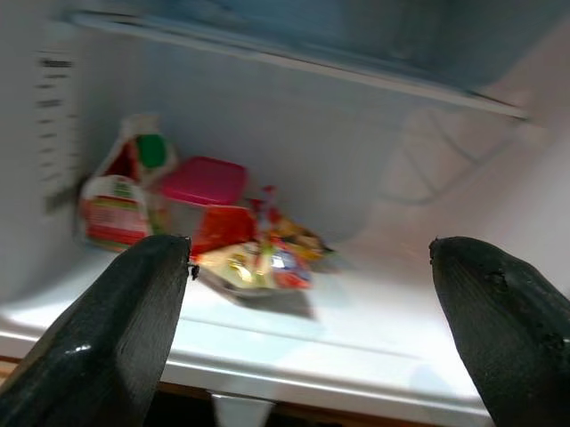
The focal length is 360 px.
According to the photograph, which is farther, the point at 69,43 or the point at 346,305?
the point at 346,305

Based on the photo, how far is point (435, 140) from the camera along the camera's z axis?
1.202 ft

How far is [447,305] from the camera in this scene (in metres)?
0.09

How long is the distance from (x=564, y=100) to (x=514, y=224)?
0.09 m

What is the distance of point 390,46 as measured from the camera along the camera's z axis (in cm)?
45.6

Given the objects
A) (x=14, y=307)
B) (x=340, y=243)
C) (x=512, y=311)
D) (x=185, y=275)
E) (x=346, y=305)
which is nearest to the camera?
(x=512, y=311)

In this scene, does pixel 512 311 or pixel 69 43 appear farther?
pixel 69 43

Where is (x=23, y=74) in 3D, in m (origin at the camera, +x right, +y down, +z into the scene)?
(-0.158, -0.083, 0.214)

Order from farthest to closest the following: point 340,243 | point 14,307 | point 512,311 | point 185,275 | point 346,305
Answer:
point 340,243 → point 346,305 → point 14,307 → point 185,275 → point 512,311

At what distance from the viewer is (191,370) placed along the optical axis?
24.6 centimetres

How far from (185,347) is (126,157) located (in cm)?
15.2

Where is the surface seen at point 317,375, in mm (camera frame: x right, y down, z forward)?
(23, 118, 255)

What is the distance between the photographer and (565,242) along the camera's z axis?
222 mm

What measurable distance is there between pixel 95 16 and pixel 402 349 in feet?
1.12

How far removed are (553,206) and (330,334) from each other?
182 millimetres

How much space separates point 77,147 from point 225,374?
8.18 inches

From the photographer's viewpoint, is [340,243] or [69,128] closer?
[69,128]

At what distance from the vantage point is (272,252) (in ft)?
0.93

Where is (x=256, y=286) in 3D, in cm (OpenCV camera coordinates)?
(-2.3, 5.8, 27.5)

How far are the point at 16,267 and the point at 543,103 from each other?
0.39 meters

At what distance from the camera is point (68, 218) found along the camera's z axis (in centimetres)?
28.8

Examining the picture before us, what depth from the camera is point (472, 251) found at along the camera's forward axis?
0.267 ft

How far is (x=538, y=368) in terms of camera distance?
2.37 inches
